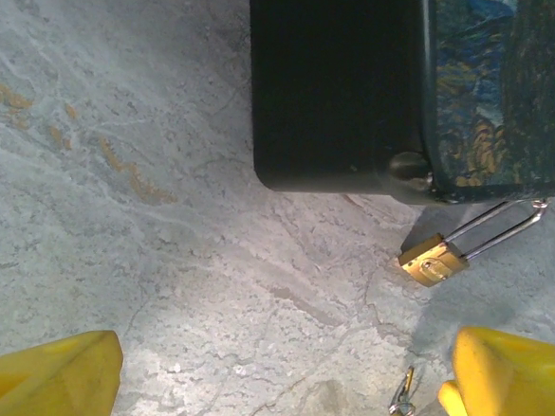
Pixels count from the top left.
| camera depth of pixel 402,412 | 21.4 centimetres |
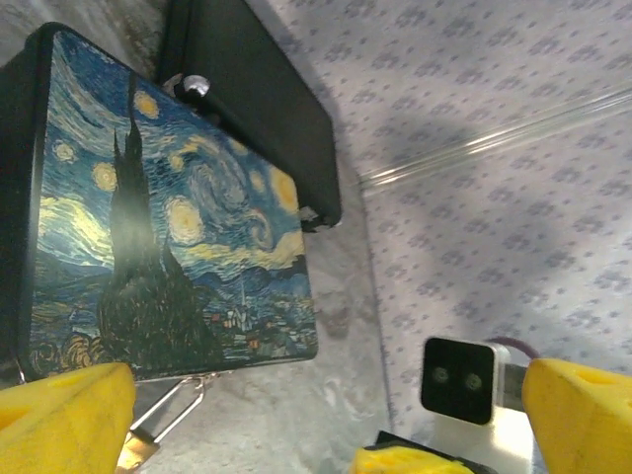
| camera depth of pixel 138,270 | 19.7 centimetres |
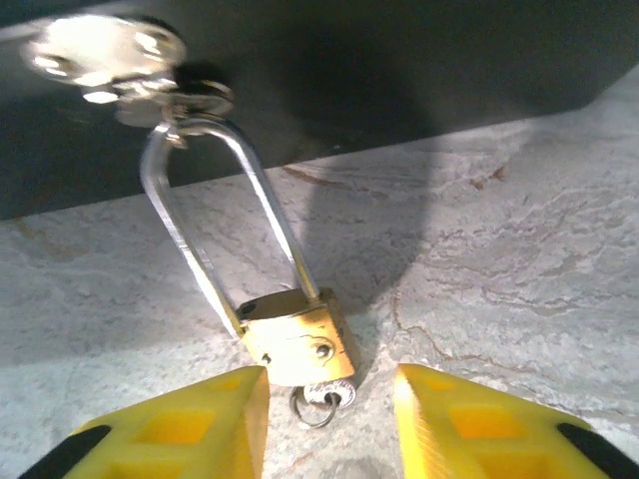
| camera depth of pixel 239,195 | 13.6 centimetres |
